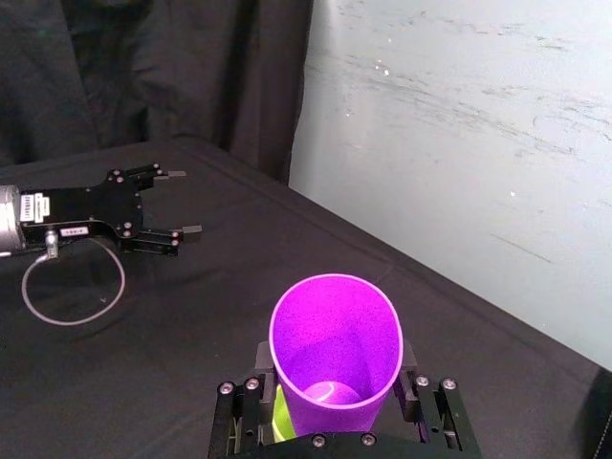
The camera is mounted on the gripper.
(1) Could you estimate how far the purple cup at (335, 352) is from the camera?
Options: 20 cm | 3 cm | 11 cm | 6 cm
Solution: 20 cm
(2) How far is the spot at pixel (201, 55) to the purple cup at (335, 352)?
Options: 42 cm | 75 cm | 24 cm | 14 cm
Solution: 75 cm
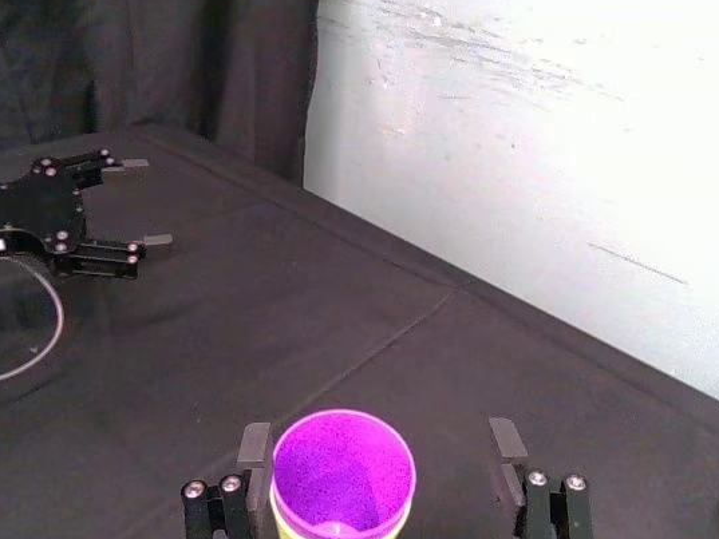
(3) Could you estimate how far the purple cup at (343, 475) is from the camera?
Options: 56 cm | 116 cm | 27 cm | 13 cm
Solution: 27 cm
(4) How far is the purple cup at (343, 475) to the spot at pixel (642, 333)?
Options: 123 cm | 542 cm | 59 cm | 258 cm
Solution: 59 cm
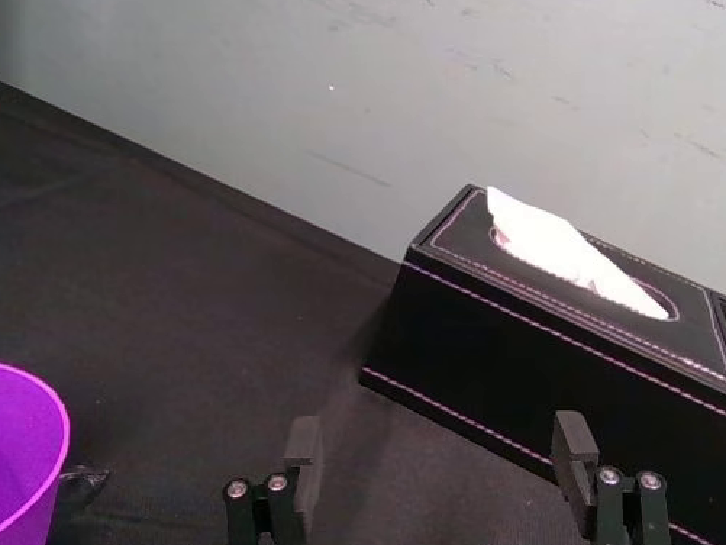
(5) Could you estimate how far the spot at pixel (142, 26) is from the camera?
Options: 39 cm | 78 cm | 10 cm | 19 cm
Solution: 78 cm
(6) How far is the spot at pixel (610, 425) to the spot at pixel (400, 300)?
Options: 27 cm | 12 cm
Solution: 12 cm
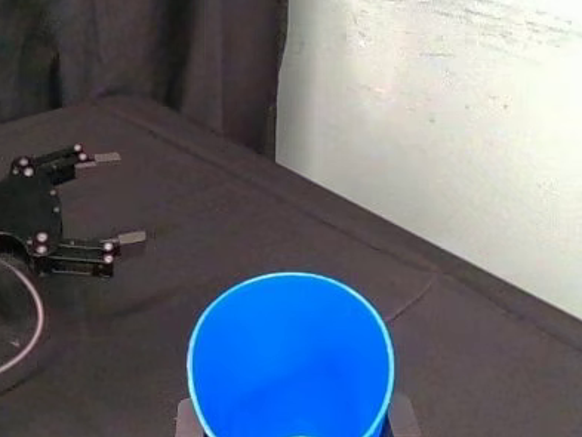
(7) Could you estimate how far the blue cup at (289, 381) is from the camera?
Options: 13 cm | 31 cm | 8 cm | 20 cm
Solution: 20 cm
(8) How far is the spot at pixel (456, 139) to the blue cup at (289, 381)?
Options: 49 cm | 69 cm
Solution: 69 cm
